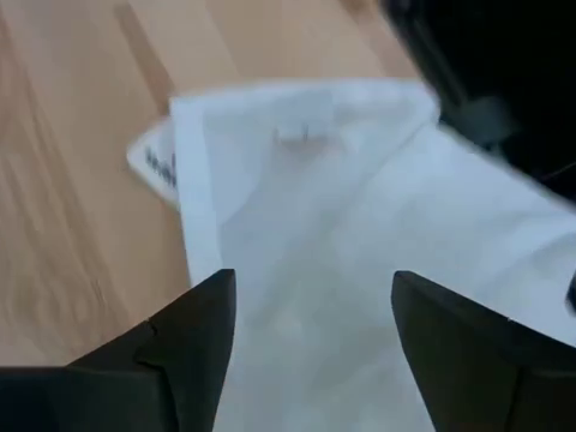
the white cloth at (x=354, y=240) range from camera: 15.3 cm
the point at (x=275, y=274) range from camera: 15.1 cm
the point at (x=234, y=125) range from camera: 18.1 cm
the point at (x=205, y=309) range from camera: 7.7 cm
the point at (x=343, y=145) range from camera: 17.2 cm
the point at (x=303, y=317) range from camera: 14.7 cm
